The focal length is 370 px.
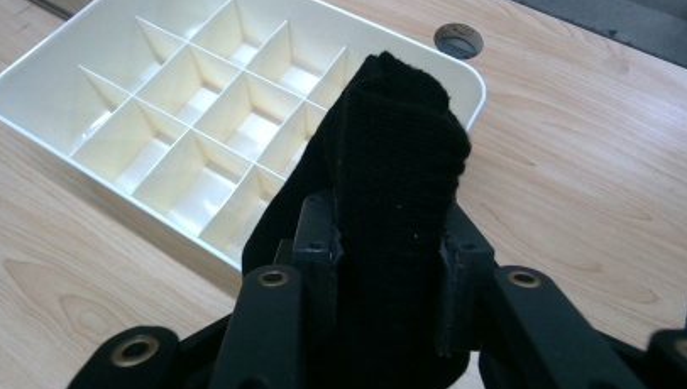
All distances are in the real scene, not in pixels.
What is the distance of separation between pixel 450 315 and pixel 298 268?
34 mm

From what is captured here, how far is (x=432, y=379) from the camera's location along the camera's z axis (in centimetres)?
8.8

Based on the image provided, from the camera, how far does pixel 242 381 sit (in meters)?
0.05

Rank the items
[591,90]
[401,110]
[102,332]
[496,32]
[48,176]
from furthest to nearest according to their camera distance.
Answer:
[496,32] → [591,90] → [48,176] → [102,332] → [401,110]

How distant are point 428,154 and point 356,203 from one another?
0.02 metres

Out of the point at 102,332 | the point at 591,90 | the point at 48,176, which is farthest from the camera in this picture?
the point at 591,90

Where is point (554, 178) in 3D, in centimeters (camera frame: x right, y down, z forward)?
(17.6, -1.3, 30.4)

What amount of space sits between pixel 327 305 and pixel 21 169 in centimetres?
34.9

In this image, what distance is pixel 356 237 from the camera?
0.268 feet

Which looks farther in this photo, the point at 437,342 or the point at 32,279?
the point at 32,279

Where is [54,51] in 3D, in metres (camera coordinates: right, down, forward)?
(-0.210, -0.104, 0.267)

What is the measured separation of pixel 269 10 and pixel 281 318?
0.31 meters

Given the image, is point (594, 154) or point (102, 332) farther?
point (594, 154)

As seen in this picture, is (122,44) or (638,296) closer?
(638,296)

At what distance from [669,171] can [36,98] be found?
0.50 m

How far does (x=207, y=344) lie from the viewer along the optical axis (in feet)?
0.22

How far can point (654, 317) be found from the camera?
259 mm

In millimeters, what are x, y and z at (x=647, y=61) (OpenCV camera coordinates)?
(296, -130, 356)

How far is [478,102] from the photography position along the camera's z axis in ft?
0.81

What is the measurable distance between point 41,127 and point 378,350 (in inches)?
12.33

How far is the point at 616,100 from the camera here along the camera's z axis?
33.8cm

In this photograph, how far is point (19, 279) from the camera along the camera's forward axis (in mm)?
265

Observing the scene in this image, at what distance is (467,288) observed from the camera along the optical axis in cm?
7.6
